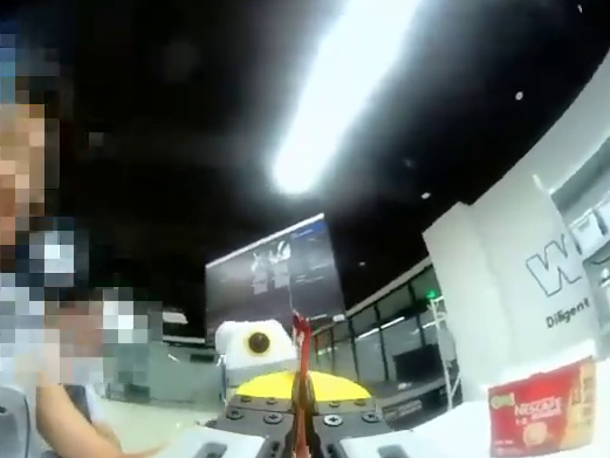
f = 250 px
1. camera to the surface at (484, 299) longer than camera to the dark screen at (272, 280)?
yes
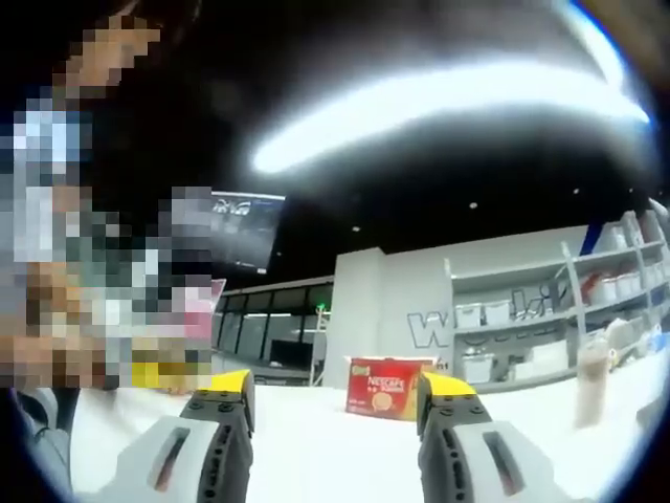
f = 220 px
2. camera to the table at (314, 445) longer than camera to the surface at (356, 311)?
no
